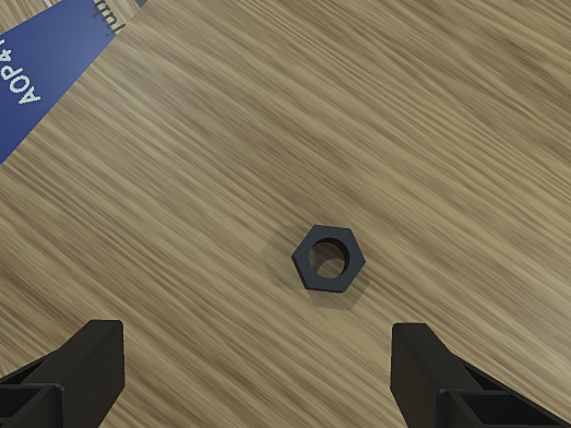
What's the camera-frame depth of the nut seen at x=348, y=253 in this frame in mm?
262 millimetres

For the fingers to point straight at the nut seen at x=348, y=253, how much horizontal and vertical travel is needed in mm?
right by 42 millimetres, up by 2 millimetres

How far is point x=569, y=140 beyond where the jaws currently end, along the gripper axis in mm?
167 millimetres

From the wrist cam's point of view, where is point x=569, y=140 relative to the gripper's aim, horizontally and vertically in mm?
right by 171 millimetres, up by 60 millimetres

